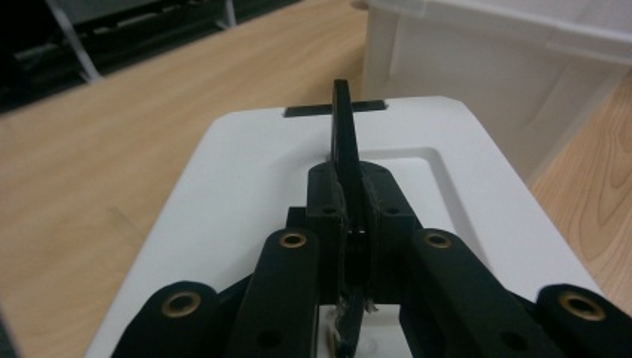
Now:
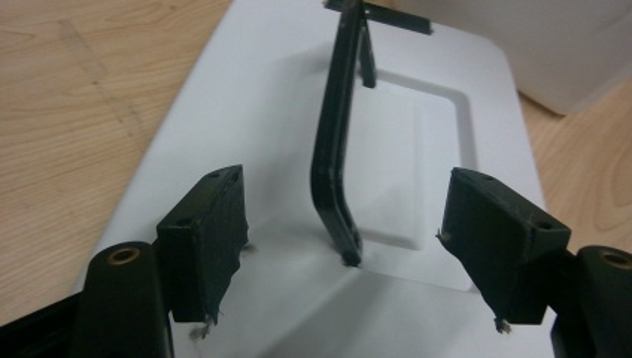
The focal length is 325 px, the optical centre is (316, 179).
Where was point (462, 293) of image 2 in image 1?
out of view
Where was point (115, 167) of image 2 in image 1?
hidden
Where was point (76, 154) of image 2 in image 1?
hidden
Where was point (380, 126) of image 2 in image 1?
hidden
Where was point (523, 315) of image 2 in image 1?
on the gripper
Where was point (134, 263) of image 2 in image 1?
on the gripper
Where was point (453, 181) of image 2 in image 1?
on the gripper
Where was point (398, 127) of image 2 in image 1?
hidden
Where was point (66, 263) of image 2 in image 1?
out of view
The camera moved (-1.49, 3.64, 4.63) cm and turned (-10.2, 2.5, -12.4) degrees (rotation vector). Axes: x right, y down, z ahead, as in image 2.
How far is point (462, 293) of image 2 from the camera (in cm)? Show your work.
Match in image 1: out of view, so can't triangulate
Depth ≈ 12.1 cm
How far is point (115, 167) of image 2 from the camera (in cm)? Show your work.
Match in image 1: hidden, so can't triangulate
Depth ≈ 14.8 cm
